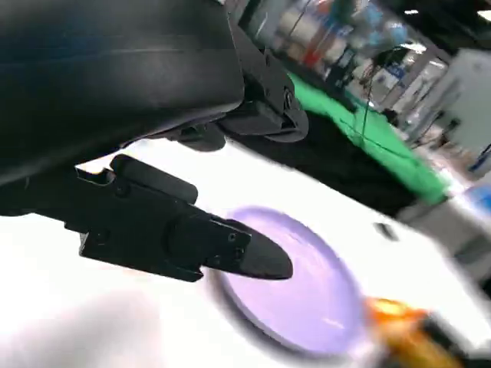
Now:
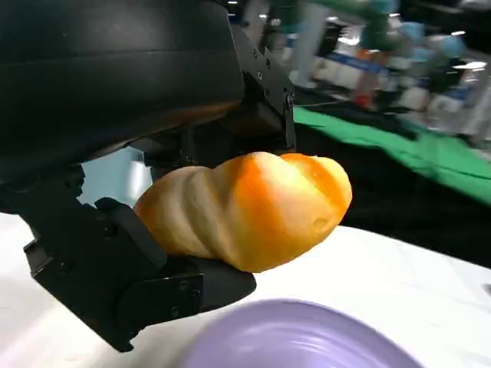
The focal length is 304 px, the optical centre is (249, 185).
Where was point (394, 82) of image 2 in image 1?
[348, 60]
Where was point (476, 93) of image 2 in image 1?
[411, 75]
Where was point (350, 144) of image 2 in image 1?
[307, 110]
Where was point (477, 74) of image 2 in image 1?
[416, 57]
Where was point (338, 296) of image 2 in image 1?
[288, 215]
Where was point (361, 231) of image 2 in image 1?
[304, 178]
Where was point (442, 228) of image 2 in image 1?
[357, 185]
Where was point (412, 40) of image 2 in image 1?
[370, 24]
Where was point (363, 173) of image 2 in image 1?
[310, 133]
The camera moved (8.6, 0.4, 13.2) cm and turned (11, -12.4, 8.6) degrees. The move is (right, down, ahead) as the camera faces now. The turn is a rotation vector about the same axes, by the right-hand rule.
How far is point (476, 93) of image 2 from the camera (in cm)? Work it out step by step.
In image 1: (411, 75)
Lens distortion: small
With the camera's turn undone = (411, 75) rotated by (-11, 12.4, -8.6) degrees = (477, 97)
Shift in y = 97 − 93 = 4 px, too small to triangulate
Estimated depth ≈ 459.2 cm
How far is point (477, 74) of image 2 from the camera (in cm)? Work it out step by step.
In image 1: (416, 57)
Lens distortion: small
With the camera's turn undone = (416, 57) rotated by (-11, 12.4, -8.6) degrees = (478, 78)
Shift in y = 78 − 74 = 4 px, too small to triangulate
Estimated depth ≈ 453.4 cm
